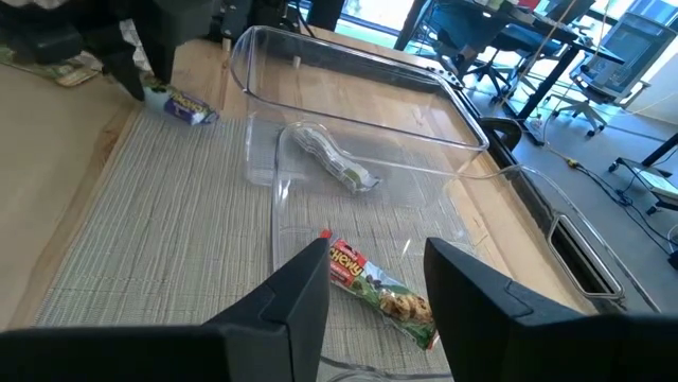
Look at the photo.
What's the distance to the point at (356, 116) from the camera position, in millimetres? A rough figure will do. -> Around 502 mm.
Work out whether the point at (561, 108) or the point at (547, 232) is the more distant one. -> That would be the point at (561, 108).
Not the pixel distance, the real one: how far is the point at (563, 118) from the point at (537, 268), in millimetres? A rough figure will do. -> About 3928 mm apart.
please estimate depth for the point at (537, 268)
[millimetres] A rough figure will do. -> That's 386 mm.
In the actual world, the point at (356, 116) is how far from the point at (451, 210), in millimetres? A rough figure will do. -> Estimated: 195 mm.
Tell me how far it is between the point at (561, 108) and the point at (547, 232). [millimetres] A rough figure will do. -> Approximately 3767 mm.
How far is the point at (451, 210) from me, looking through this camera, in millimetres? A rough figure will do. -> About 413 mm.
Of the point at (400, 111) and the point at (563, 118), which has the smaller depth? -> The point at (400, 111) is closest.
